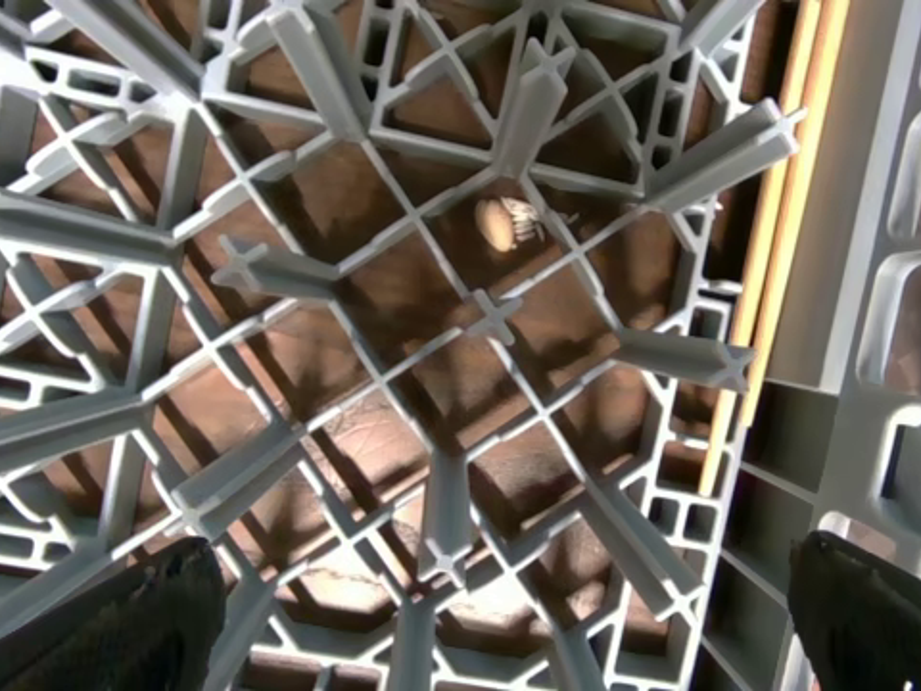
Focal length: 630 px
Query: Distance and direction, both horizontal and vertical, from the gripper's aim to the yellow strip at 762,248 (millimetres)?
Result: 87 mm right and 11 mm up, roughly.
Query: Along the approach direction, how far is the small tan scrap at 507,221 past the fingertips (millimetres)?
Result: 145 mm forward.
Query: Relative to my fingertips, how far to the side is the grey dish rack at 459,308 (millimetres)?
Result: From here, 14 mm left.
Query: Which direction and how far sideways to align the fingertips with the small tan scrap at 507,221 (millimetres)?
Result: Just about 3 mm right.
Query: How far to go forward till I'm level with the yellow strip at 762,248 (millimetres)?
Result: 130 mm from the fingertips.
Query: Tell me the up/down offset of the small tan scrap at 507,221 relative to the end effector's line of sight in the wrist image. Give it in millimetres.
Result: 16 mm up in the tool frame.
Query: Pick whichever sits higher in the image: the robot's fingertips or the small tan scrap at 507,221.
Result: The small tan scrap at 507,221 is higher in the image.
